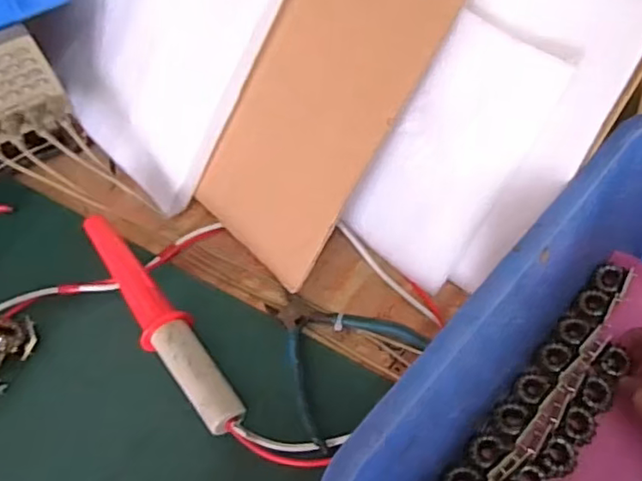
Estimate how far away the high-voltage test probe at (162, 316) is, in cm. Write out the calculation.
Edges: (84, 222), (239, 421)
True span ≈ 21.3 cm
Span in pixels = √((239 - 84)² + (421 - 222)²) = 252 px
Focal length ≈ 590 px
Distance from the camera = focal length × true span / span in pixels = 590 × 21.3 / 252 = 49.9 cm
